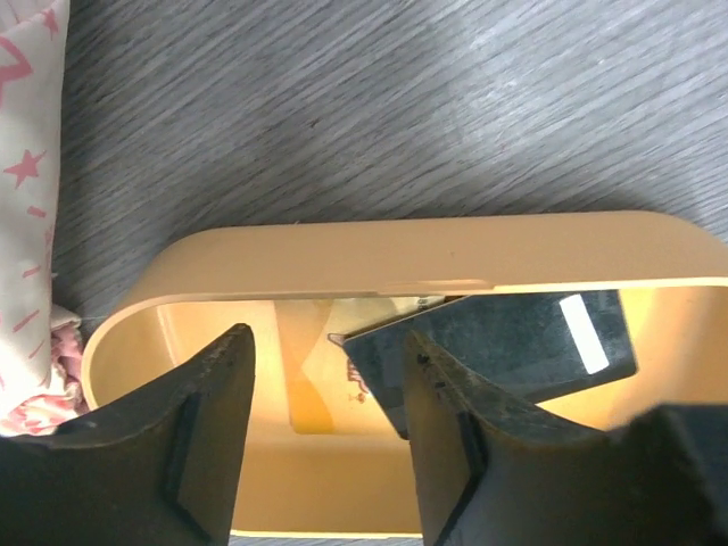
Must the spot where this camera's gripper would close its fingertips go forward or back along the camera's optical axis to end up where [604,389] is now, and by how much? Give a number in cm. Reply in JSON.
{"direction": "forward", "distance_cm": 2.7}

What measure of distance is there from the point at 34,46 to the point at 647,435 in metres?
0.109

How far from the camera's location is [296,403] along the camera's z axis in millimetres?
181

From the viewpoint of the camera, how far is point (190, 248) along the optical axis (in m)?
0.132

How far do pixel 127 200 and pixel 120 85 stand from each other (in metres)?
0.034

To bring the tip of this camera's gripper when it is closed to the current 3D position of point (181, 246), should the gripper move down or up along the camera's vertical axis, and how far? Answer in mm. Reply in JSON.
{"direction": "up", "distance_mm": 26}

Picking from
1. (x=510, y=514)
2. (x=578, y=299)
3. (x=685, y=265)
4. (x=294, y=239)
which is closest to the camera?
(x=510, y=514)

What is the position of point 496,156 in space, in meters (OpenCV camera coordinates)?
(0.036, -0.032, 0.139)

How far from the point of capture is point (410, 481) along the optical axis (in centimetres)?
17.7

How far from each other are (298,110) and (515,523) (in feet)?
0.358

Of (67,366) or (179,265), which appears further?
(67,366)

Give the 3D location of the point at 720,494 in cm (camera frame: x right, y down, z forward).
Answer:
(2.4, 1.5, 3.4)

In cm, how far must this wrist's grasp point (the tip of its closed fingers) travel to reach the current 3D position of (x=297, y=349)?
2.4

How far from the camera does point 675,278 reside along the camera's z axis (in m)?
0.108

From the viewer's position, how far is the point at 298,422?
186 millimetres

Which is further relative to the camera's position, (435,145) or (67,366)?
(67,366)

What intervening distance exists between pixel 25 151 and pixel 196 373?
55mm

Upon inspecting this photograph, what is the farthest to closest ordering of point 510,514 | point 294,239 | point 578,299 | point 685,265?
point 578,299 > point 294,239 > point 685,265 > point 510,514

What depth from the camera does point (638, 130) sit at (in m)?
0.135

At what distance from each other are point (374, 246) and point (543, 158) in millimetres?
54

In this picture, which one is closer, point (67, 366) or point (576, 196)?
point (576, 196)

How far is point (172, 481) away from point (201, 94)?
0.323ft

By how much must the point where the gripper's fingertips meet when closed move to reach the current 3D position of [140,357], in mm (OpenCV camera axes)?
(-59, 8, 2)

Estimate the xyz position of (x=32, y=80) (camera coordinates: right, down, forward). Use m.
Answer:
(-0.060, -0.035, 0.085)

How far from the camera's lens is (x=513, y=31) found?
0.122m

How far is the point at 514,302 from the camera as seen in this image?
0.505 ft

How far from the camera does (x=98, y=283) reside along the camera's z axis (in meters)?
0.164
